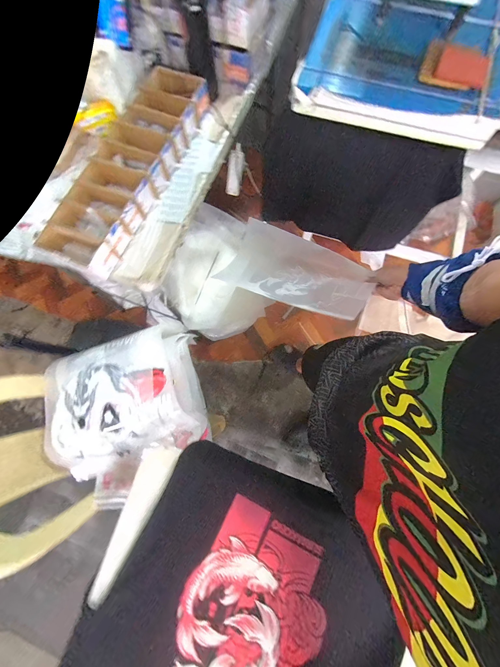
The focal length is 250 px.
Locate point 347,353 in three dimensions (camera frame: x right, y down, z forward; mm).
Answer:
(198, 40, 509)

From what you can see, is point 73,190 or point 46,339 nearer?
point 73,190

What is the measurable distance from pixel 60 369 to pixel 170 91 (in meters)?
0.857

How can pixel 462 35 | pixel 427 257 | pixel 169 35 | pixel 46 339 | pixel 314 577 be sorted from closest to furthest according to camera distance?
pixel 314 577, pixel 462 35, pixel 169 35, pixel 427 257, pixel 46 339

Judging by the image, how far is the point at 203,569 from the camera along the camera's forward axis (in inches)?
18.86

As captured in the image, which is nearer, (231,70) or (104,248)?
(104,248)

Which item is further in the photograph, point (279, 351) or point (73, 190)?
point (279, 351)

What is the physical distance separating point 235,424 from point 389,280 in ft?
3.309

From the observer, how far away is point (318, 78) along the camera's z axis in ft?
1.753

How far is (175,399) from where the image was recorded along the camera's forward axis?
649 mm

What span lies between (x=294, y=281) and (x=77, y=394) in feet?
2.236

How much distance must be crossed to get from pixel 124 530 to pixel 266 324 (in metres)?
1.080

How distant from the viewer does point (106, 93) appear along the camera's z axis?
73.0cm

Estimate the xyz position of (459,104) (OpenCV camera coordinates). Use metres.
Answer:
(0.422, -0.461, 0.504)

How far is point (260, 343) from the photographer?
138.9cm

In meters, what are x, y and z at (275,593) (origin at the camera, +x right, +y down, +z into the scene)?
(0.048, 0.491, 0.471)

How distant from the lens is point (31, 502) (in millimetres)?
1240

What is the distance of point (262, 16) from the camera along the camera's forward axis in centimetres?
76.0

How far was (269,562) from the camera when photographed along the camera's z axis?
0.481 meters

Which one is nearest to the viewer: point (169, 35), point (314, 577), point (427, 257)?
point (314, 577)

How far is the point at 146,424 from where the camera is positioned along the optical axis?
66.3cm

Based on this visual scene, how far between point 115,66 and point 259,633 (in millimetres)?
1415

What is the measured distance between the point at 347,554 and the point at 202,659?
1.046ft
